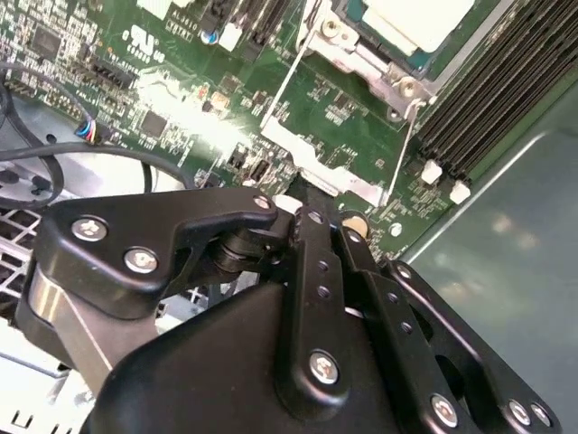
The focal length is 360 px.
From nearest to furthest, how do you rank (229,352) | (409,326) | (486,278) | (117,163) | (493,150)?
1. (229,352)
2. (409,326)
3. (486,278)
4. (493,150)
5. (117,163)

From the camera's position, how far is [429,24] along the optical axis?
15.4 cm

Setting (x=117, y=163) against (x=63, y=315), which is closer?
(x=63, y=315)

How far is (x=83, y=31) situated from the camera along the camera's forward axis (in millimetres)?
164

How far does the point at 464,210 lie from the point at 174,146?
0.534 ft

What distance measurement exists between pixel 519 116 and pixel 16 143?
26.1 centimetres

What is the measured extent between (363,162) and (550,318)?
12.2 centimetres

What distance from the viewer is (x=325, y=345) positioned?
0.067m

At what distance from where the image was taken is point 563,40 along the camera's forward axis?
0.162m

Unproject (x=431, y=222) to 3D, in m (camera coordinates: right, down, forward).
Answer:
(0.085, 0.004, 0.212)

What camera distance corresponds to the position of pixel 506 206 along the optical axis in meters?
0.175

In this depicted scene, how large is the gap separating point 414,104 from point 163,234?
14.5 cm

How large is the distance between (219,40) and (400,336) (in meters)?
0.133

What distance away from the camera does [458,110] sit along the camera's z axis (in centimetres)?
17.9

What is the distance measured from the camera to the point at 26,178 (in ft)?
0.718

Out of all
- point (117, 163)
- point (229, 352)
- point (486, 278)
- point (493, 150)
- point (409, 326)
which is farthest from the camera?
point (117, 163)

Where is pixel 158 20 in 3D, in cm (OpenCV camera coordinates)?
(-5.9, -8.9, 16.2)

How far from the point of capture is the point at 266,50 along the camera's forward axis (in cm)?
16.8

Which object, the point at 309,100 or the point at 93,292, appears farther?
the point at 309,100

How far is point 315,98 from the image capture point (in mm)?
178

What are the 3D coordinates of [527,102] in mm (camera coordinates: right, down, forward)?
(119, -56, 175)

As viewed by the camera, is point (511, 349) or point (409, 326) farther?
point (511, 349)

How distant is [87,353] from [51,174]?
0.155 meters
